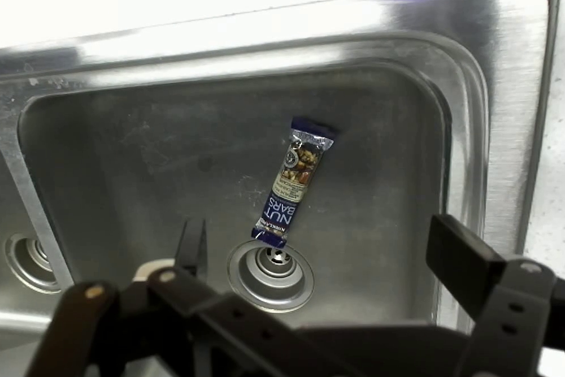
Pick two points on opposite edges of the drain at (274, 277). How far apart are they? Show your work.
Physical size: about 11.3 cm
Opposite edges: (227, 269), (313, 285)
Size in the image = sqrt((313 - 227)^2 + (285 - 269)^2) = 87 px
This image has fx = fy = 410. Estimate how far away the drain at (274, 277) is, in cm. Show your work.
Depth = focal length * physical size / size in the image = 410 * 11.3 / 87 = 53.3 cm
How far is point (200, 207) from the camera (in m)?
0.51
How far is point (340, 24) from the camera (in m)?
0.25
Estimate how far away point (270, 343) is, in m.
0.08
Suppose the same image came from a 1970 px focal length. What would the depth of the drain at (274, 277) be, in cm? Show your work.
Depth = focal length * physical size / size in the image = 1970 * 11.3 / 87 = 255.9 cm
